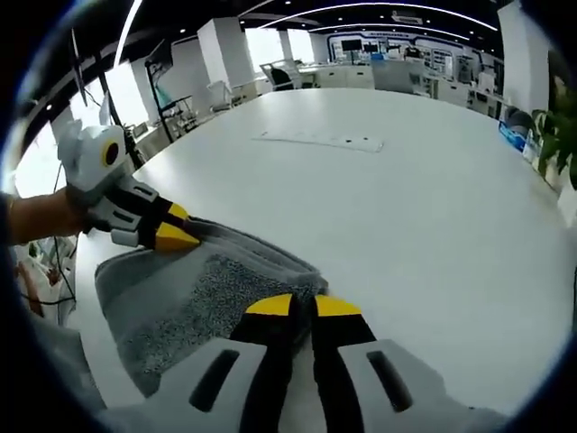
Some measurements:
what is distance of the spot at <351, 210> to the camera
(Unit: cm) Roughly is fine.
20 cm

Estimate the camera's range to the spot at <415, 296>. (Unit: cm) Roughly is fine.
12 cm

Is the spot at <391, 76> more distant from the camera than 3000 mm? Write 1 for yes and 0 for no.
0

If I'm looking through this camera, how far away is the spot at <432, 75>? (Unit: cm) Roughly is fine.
146 cm

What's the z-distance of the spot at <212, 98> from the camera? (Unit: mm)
2657 mm

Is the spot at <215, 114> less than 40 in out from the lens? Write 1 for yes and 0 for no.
0

